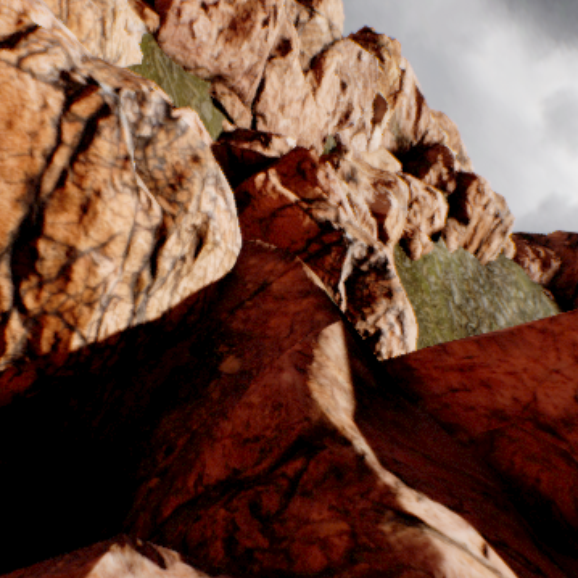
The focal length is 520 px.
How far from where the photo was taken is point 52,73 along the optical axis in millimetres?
13704

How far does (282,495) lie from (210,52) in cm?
2275

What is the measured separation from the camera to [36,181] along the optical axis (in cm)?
1308

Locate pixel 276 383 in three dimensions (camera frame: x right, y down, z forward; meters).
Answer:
(-0.34, 2.49, 13.03)

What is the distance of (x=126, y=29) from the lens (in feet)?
77.2

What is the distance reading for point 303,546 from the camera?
28.9 feet

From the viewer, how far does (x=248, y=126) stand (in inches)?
1151

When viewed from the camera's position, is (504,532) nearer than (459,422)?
Yes

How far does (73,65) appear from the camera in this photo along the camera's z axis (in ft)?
47.7

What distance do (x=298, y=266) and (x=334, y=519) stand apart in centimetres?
1146

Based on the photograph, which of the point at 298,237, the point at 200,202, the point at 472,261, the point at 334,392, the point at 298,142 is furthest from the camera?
the point at 472,261

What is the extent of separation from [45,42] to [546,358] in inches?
742

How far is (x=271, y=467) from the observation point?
11238mm

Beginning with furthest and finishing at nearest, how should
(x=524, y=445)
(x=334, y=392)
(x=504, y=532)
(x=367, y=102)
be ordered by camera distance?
(x=367, y=102), (x=524, y=445), (x=334, y=392), (x=504, y=532)

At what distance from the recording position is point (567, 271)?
63561 millimetres

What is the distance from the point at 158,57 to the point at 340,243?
12.2 m

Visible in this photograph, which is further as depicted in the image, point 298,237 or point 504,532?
point 298,237

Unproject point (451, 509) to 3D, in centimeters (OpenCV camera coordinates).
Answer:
(344, 470, 1058)

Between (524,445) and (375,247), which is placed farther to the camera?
(375,247)

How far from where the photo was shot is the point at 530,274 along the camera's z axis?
2417 inches

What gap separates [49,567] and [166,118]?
13204mm

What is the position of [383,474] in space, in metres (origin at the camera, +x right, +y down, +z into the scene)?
(2.04, 4.02, 10.78)

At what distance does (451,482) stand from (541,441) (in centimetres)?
711
